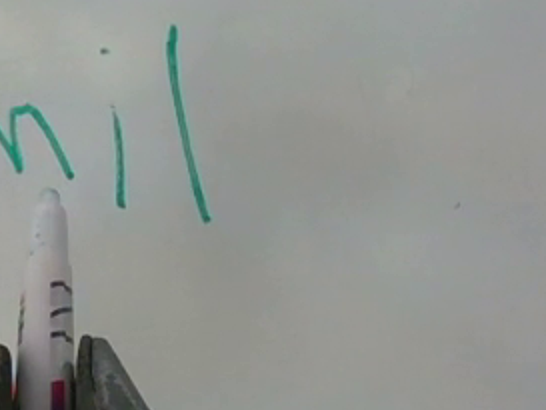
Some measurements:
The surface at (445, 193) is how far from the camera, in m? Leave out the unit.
0.255
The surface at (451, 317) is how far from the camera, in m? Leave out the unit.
0.274
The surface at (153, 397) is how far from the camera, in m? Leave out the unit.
0.317
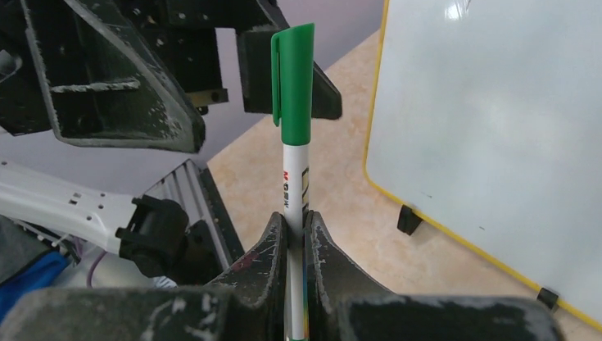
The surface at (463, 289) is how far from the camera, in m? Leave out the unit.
0.356
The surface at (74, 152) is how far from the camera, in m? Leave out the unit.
0.685
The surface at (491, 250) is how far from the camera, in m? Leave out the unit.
0.332
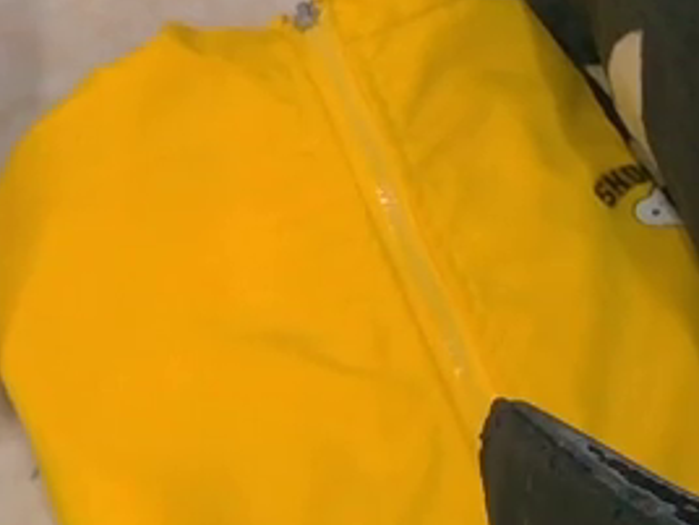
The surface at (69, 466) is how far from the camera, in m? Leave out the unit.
0.382
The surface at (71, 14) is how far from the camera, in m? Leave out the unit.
0.563
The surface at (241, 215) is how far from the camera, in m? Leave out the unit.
0.418
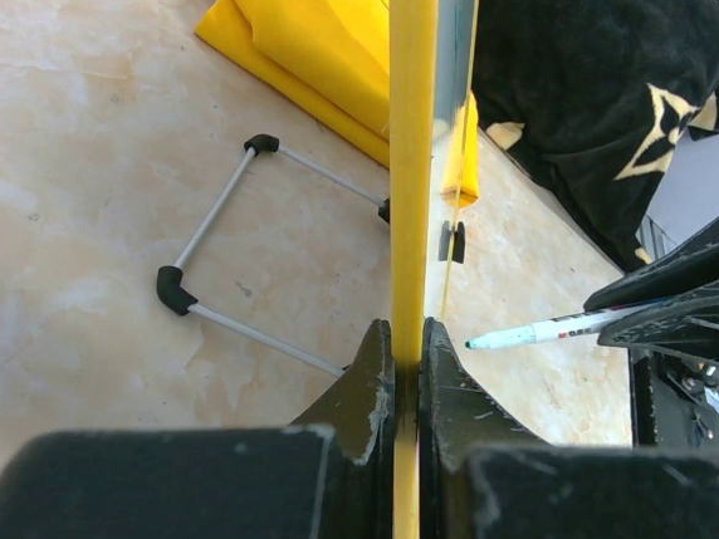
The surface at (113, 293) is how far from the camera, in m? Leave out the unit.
0.253
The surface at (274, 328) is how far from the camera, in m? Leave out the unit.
0.293
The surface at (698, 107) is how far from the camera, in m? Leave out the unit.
0.607
